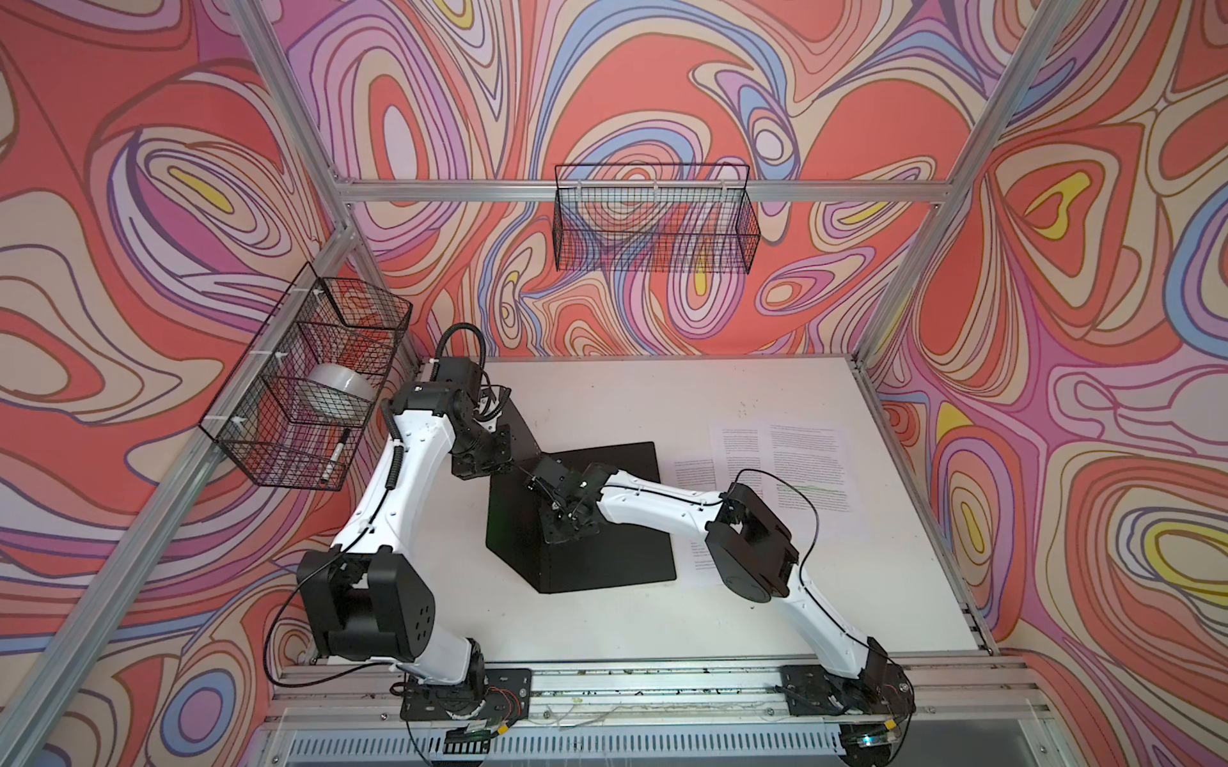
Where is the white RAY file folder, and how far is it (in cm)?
(645, 552), 90.1 cm
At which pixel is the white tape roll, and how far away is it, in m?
(343, 378), 0.752 m
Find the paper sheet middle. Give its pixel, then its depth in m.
(742, 454), 1.056 m
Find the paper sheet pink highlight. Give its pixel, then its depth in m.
(694, 472), 1.020 m
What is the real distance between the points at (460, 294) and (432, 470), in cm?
70.3
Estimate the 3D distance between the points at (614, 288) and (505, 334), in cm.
31.4
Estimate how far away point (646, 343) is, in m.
1.261
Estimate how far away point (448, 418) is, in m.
0.561
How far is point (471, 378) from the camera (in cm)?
68.0
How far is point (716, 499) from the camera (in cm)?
58.6
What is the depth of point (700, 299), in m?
1.160
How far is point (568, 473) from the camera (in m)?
0.746
